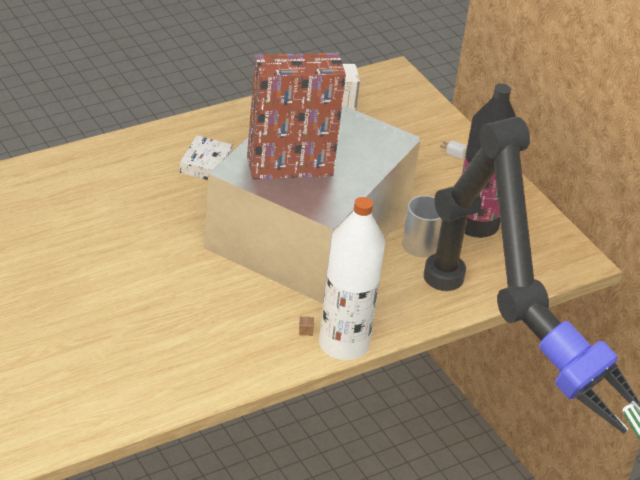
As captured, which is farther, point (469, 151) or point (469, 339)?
point (469, 339)

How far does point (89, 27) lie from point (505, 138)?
268.4 centimetres

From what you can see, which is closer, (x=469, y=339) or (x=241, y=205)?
(x=241, y=205)

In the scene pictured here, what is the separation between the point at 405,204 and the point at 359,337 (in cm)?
39.9

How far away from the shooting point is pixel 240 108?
341.7cm

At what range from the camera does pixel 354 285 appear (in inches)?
109.53

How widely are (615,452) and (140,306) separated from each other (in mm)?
1202

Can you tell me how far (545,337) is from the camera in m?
2.652

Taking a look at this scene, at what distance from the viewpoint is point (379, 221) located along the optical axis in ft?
10.107

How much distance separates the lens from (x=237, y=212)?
2.984 metres

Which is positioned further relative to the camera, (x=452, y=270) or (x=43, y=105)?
(x=43, y=105)

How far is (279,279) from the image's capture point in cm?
302.0

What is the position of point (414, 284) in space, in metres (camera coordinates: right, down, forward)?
(0.170, 0.080, 3.057)

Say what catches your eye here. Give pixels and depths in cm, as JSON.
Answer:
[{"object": "bottle", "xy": [352, 284], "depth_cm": 278.1}, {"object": "charger", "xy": [455, 149], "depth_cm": 334.2}]

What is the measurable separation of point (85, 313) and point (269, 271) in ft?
1.106

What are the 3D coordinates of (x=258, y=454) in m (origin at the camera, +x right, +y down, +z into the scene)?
(-0.142, 0.494, 3.910)

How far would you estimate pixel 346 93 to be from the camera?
3366mm

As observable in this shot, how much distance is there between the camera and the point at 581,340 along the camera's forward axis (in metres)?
2.647
